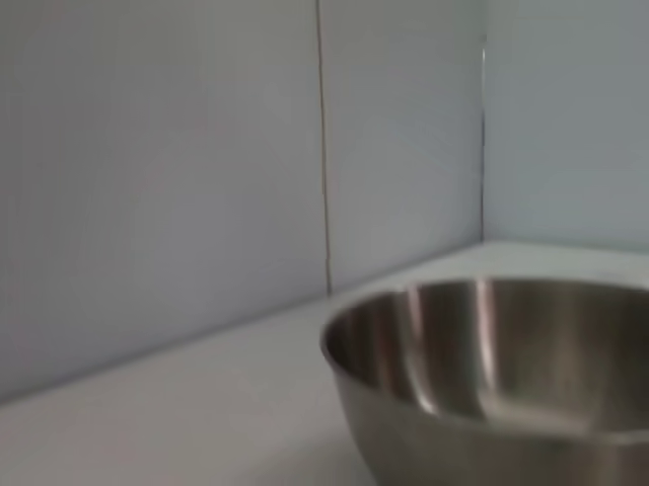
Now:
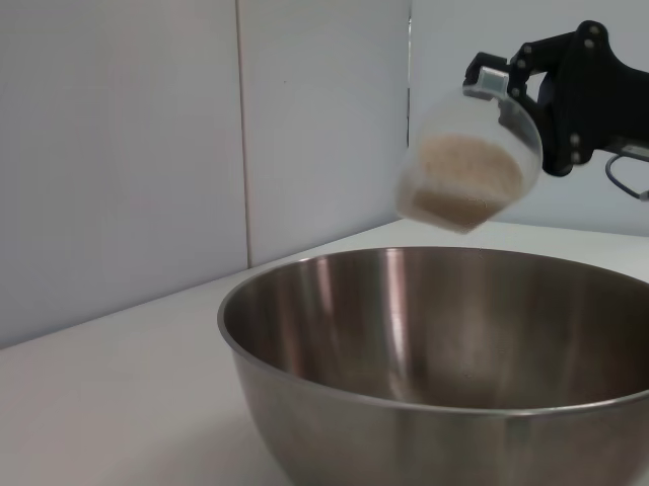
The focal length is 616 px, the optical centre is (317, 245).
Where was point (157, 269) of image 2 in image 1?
[247, 294]
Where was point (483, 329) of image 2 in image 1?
[573, 359]
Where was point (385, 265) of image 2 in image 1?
[475, 298]
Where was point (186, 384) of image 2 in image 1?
[283, 404]
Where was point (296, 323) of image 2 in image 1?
[390, 350]
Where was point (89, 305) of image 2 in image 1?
[188, 327]
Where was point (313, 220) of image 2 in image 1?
[390, 245]
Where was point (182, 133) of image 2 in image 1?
[270, 166]
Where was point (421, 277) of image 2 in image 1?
[509, 307]
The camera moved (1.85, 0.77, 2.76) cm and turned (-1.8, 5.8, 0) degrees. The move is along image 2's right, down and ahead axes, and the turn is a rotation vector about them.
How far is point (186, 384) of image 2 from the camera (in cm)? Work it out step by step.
In image 1: (283, 404)
Lens distortion: small
Corrected for the turn = (283, 404) rotated by (1.8, -5.8, 0) degrees = (220, 385)
Disparity in x = 220 − 186 = 34 px
Pixels from centre = 220 − 317 = -97 px
Depth = (focal length × move right − pixels from centre × move ahead) / disparity = (616 × 1.85 − (-97) × 2.76) / 34 = (1139.6 − (-267.72)) / 34 = 1407.32 / 34 = 41.4 cm
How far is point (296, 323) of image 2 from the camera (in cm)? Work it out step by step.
In image 1: (390, 350)
Lens distortion: small
Corrected for the turn = (390, 350) rotated by (1.8, -5.8, 0) degrees = (327, 330)
Disparity in x = 327 − 296 = 31 px
Pixels from centre = 327 − 317 = 10 px
Depth = (focal length × move right − pixels from centre × move ahead) / disparity = (616 × 1.85 − 10 × 2.76) / 31 = (1139.6 − 27.6) / 31 = 1112 / 31 = 35.9 cm
